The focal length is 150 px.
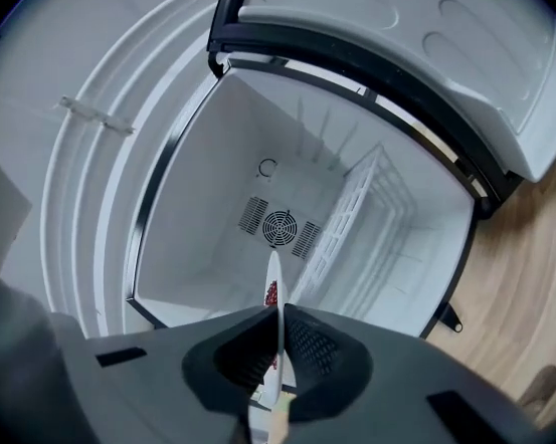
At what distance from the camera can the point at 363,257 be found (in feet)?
1.123

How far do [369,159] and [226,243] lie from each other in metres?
0.354

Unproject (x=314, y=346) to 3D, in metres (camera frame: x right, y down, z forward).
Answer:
(0.020, 0.070, 0.069)

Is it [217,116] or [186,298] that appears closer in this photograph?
[217,116]

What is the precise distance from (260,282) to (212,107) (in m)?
0.365

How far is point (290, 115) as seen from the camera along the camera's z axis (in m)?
0.212

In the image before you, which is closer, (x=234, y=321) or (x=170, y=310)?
(x=234, y=321)

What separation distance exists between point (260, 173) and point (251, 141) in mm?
82

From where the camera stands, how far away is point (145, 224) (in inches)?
6.68

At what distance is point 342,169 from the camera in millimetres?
291

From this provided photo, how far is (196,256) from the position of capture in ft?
1.043

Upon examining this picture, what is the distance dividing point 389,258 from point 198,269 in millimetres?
438

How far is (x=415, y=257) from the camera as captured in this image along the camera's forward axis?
214 millimetres

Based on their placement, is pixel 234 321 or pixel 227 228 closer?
pixel 234 321

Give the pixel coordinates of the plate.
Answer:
[272, 294]

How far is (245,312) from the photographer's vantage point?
8.5 cm

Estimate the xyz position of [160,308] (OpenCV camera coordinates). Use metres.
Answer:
(-0.181, 0.129, 0.179)

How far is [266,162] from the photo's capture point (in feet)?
1.193
